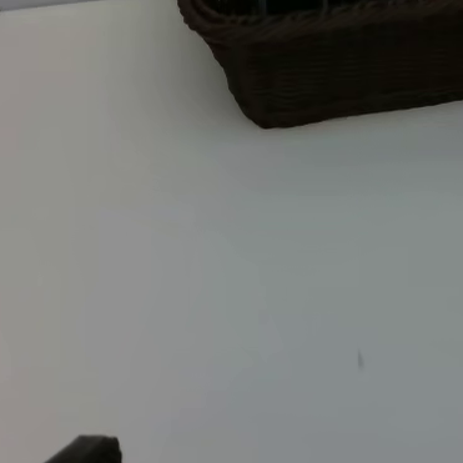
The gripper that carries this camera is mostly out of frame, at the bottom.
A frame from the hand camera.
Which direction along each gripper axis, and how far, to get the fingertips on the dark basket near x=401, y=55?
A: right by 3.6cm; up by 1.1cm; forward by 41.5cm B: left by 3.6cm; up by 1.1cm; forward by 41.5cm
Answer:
A
